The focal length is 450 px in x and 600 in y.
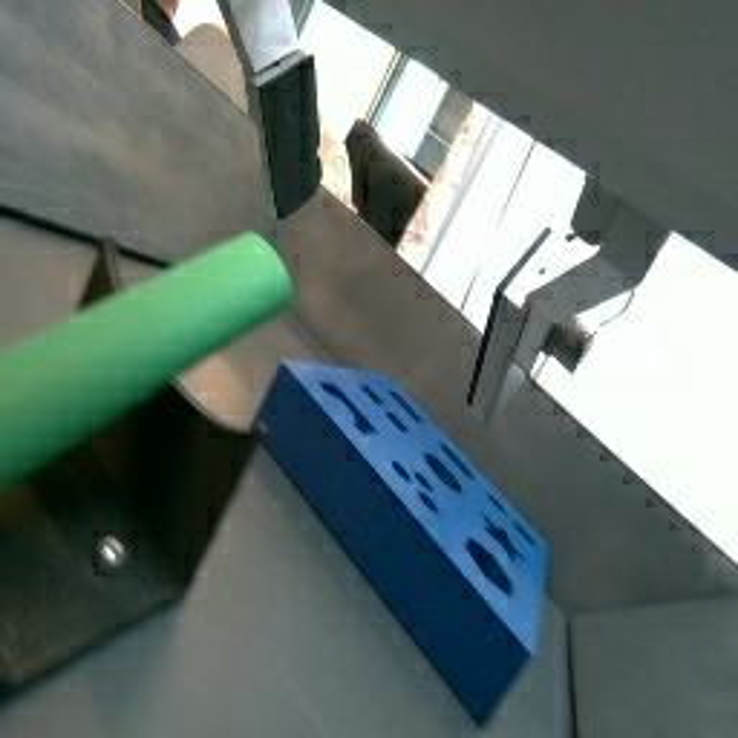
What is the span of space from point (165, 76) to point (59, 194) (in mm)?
195

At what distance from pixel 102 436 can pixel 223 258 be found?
3.58 inches

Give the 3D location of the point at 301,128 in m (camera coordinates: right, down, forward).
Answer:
(-0.020, -0.060, 0.149)

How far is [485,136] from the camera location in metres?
0.652

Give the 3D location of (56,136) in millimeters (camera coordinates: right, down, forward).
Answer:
(-262, -150, 383)

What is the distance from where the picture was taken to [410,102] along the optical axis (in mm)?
3734

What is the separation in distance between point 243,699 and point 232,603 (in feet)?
0.129

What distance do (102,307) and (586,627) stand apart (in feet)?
1.675

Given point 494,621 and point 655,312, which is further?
point 655,312

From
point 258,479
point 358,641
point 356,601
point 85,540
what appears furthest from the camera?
point 258,479

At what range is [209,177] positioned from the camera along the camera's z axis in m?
0.558

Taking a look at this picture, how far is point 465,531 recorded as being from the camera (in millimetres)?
341

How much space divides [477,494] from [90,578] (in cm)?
34.1

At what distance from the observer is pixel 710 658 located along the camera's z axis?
0.379m

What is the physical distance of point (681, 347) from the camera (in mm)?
542

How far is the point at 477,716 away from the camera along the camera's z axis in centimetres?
27.9

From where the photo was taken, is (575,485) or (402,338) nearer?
(575,485)

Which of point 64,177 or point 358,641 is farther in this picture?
point 64,177

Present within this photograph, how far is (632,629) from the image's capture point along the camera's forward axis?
0.449 m

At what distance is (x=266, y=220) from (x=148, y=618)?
1.763 ft

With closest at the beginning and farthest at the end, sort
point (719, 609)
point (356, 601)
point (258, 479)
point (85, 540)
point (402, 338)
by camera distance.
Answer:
point (85, 540) < point (356, 601) < point (258, 479) < point (719, 609) < point (402, 338)

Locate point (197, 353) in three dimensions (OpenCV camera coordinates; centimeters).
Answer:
(-7.2, -0.5, 19.7)

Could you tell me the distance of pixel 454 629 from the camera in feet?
0.943
